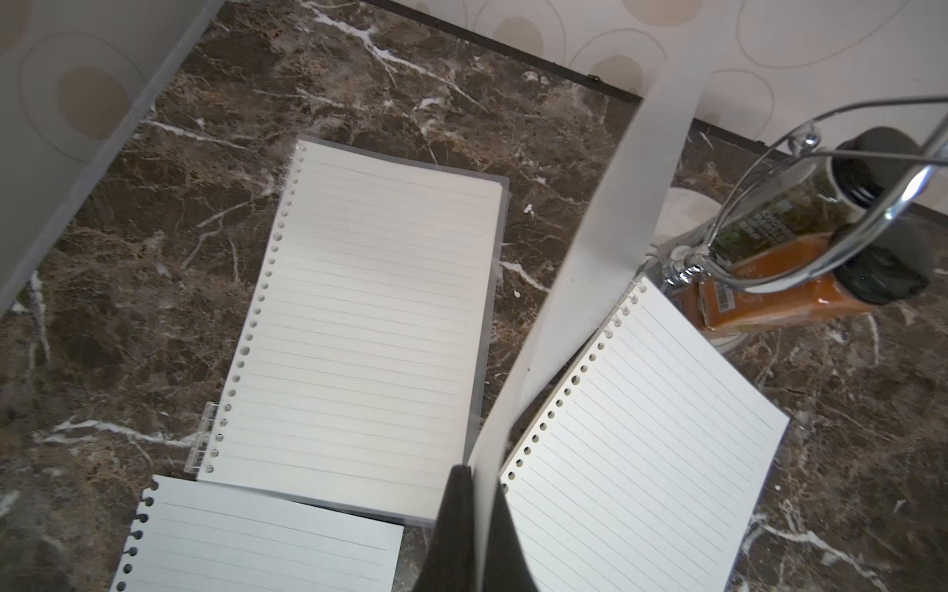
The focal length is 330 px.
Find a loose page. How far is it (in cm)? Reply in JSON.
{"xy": [256, 542], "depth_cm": 22.3}
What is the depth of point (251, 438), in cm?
23.4
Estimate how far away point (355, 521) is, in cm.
22.6
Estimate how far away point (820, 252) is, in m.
0.17
